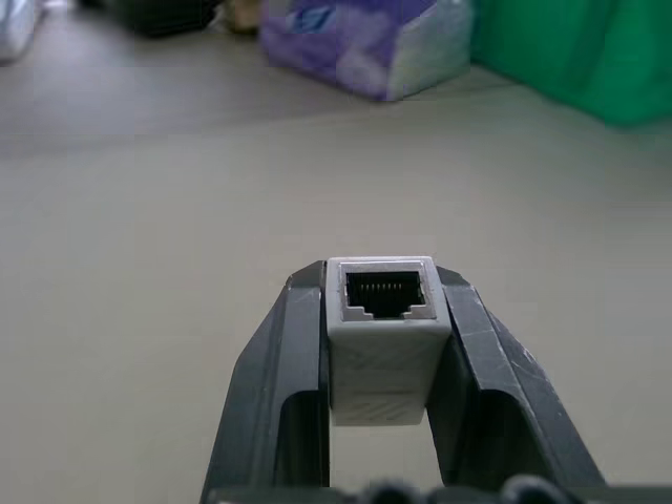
<question>Depth-wise, which is further back, the spot at pixel (404,390) or the spot at pixel (566,59)?</question>
<answer>spot at pixel (566,59)</answer>
<question>Which one is closer to the lens, the spot at pixel (363,285) or the spot at pixel (433,35), in this image?</question>
<answer>spot at pixel (363,285)</answer>
<question>Along the viewing direction, how far away is the white coupler at pixel (381,331) in cm? Digits only.</question>
<answer>7</answer>
<question>Is the camera closer to the spot at pixel (527,83) than to the spot at pixel (384,400)? Reply YES or NO.</question>
<answer>NO</answer>
<question>What's the camera depth reading for the spot at pixel (335,54) in cm? Digits only.</question>
<answer>26</answer>
<question>Could you tell me how far apart the spot at pixel (335,54) and the white coupler at pixel (381,331) really are in cm? Digits only.</question>
<answer>24</answer>
